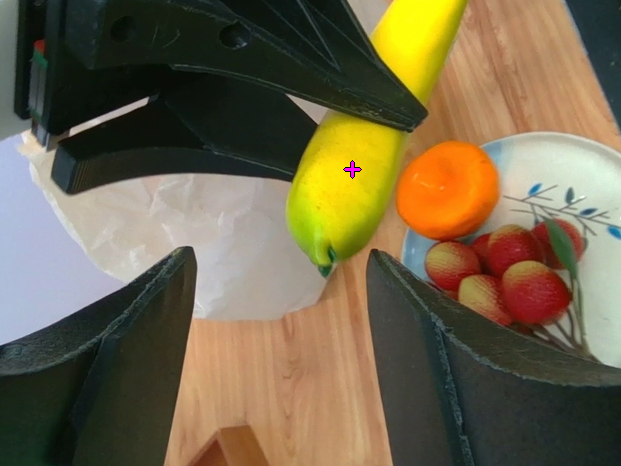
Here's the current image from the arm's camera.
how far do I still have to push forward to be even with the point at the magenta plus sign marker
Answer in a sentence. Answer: The fingertips would draw level with the point at the magenta plus sign marker after a forward move of 3.6 centimeters.
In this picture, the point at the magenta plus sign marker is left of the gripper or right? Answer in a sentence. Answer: To line up with the point at the magenta plus sign marker, the gripper must shift right.
